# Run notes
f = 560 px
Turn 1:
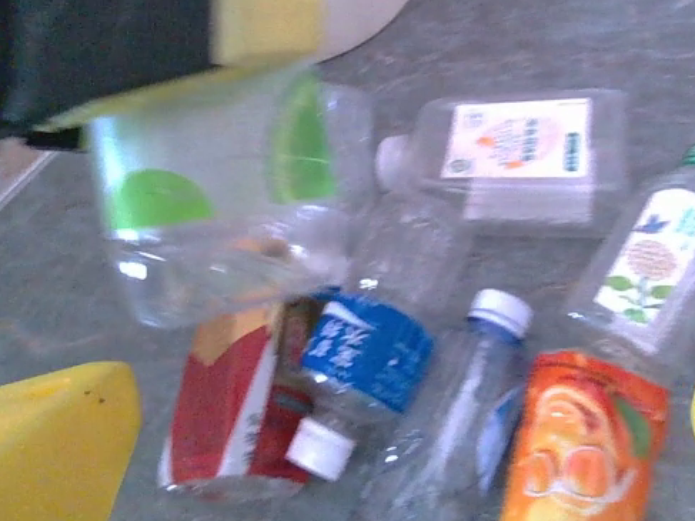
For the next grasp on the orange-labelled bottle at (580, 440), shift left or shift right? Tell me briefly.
It's right for the orange-labelled bottle at (580, 440).
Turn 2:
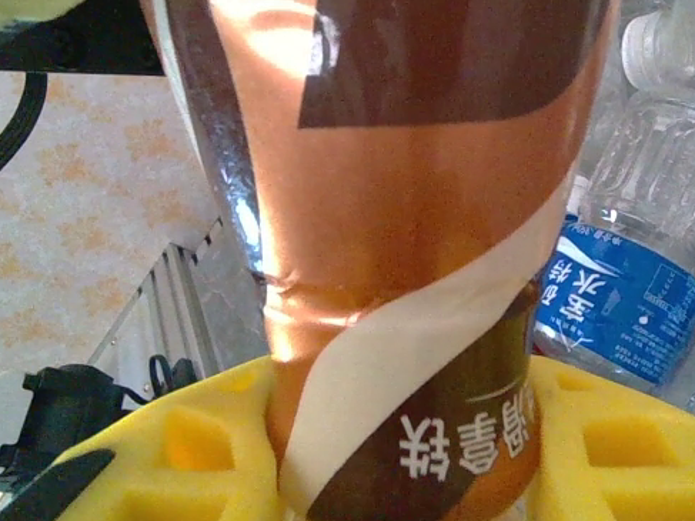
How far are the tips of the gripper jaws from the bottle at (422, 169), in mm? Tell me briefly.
53 millimetres, roughly.
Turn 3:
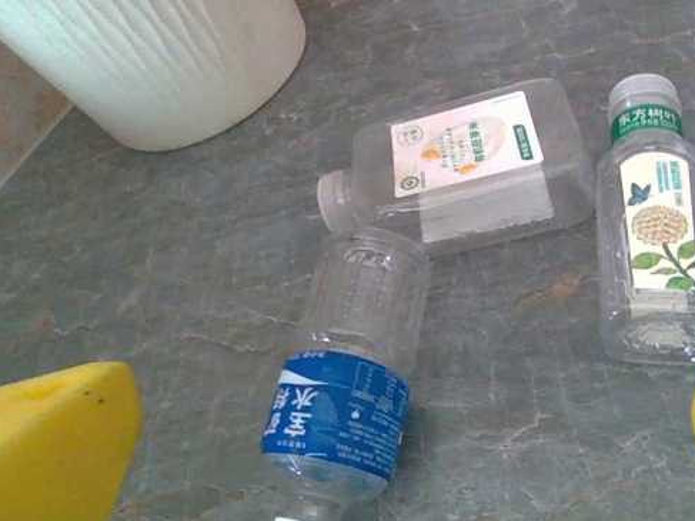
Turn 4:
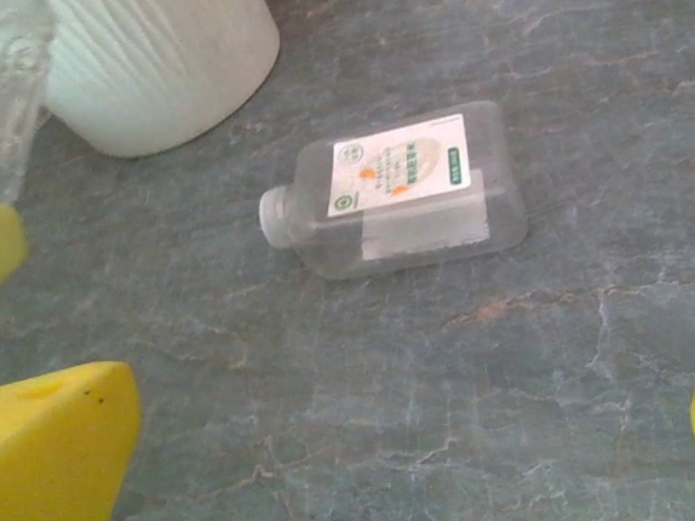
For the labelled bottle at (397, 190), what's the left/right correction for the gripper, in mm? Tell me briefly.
Roughly 10 millimetres to the left.
